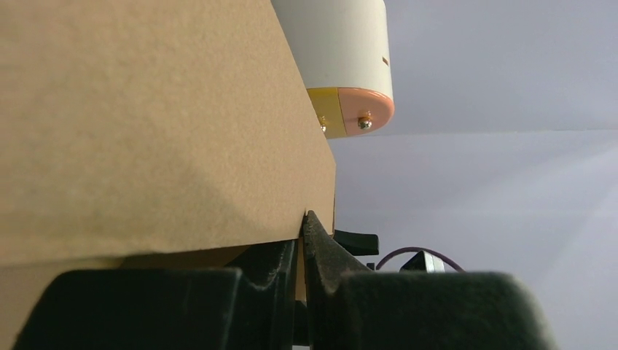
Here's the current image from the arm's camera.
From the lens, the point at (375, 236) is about 337 millimetres away.
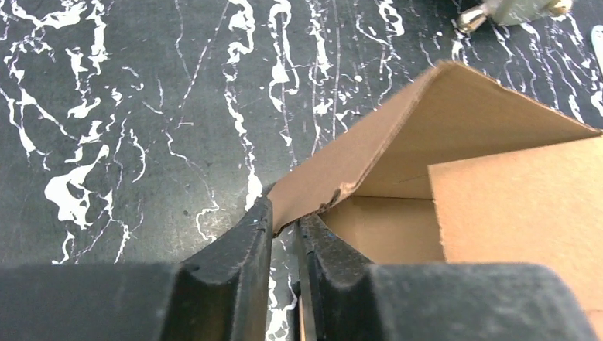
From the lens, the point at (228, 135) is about 264 millimetres away.
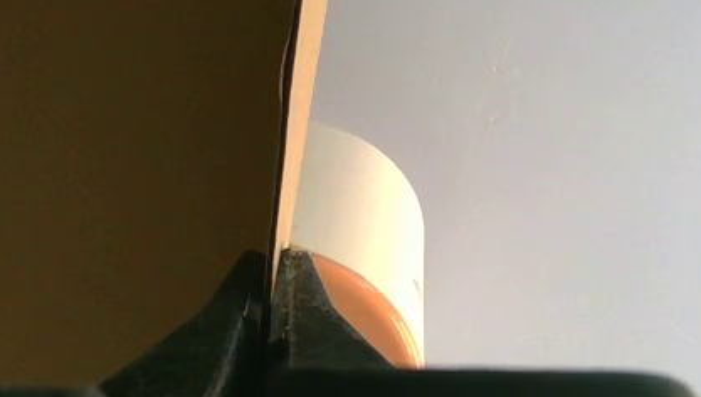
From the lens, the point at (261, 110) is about 169 millimetres away.
